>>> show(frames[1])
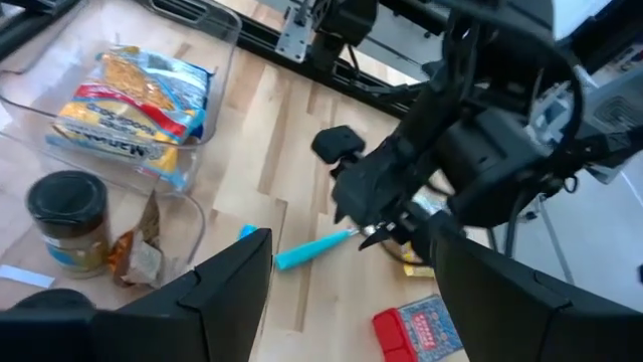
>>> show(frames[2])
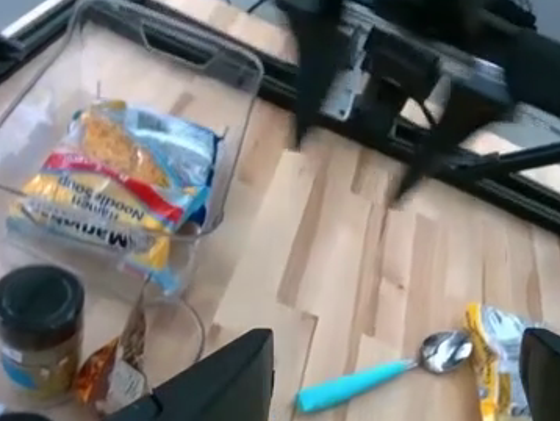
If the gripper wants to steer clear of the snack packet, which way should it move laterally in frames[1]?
Right
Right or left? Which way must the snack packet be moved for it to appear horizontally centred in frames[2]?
Left
